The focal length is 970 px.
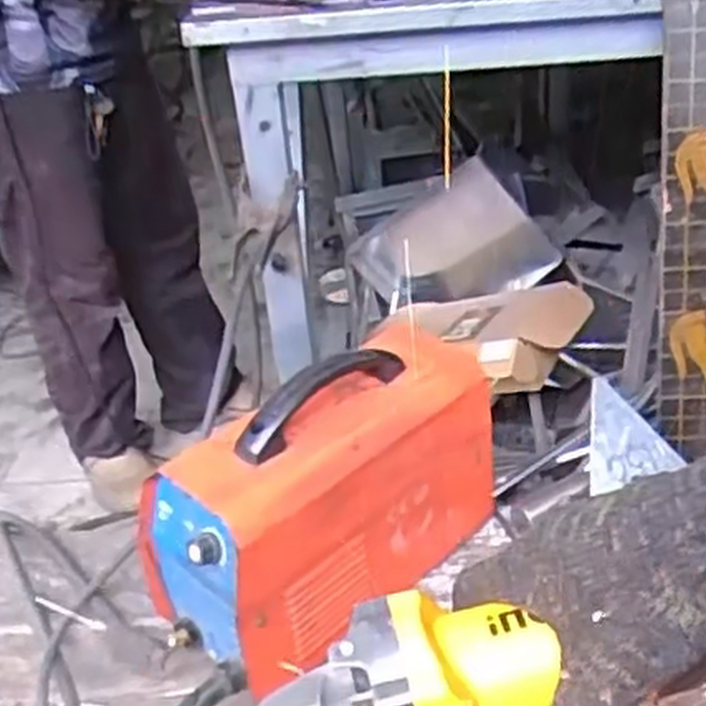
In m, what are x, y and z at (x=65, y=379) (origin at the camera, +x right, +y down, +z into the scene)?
(-0.482, 0.044, 1.659)

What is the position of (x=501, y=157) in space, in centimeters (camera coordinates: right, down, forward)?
(30.1, -39.5, 194.5)

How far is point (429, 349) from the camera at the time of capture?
3.163 feet

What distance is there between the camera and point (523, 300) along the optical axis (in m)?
1.640

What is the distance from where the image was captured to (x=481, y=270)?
1.850 m

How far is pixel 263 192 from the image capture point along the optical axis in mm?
1156

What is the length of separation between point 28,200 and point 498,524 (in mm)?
869

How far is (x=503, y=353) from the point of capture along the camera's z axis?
58.61 inches

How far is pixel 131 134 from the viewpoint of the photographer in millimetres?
1498

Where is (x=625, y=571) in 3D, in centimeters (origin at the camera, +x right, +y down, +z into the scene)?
(11.0, 8.8, 38.9)

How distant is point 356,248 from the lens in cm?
178.7

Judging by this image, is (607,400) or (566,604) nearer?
(566,604)

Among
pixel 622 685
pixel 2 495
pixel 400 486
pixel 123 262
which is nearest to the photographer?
pixel 622 685

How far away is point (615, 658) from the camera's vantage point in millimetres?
383

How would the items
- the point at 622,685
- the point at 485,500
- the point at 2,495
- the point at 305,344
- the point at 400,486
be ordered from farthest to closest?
1. the point at 2,495
2. the point at 305,344
3. the point at 485,500
4. the point at 400,486
5. the point at 622,685

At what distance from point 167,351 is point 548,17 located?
1031 mm

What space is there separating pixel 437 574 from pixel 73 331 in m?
0.838

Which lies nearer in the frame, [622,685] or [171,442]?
[622,685]

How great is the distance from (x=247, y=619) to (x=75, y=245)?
846 mm

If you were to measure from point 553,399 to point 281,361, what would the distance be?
65.4 cm

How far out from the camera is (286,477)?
81.9 cm

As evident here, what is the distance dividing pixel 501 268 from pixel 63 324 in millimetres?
801

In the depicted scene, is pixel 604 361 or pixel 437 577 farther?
pixel 604 361
